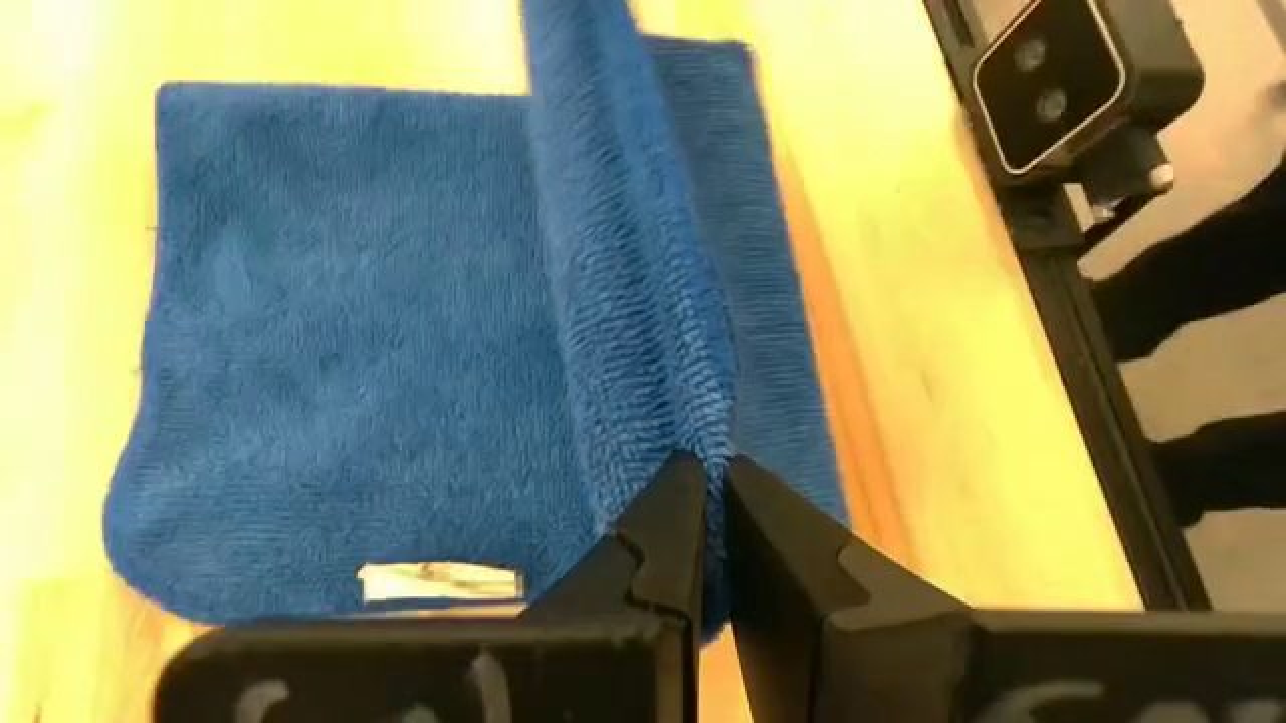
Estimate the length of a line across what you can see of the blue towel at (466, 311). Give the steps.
True size ≈ 17.1 cm
Opposite edges: (150, 307), (801, 317)
Apparent size = √((801 − 150)² + (317 − 307)²) = 651 px
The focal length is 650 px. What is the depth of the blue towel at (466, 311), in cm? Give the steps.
Distance from the camera = focal length × true size ÷ apparent size = 650 × 17.1 ÷ 651 = 17.1 cm
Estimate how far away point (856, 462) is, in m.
0.181
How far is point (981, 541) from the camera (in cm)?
17.9
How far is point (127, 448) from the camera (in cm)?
15.4
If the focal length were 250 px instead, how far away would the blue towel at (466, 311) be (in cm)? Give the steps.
Distance from the camera = focal length × true size ÷ apparent size = 250 × 17.1 ÷ 651 = 6.6 cm
